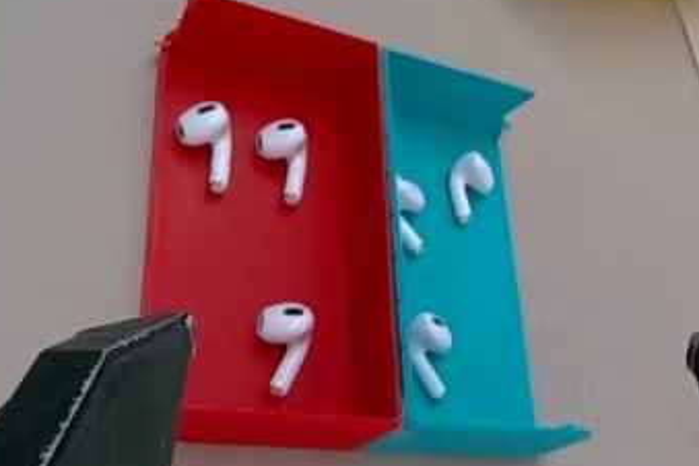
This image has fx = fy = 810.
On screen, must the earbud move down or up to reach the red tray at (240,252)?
up
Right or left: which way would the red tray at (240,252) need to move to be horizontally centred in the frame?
right
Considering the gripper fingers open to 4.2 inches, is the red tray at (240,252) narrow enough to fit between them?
yes
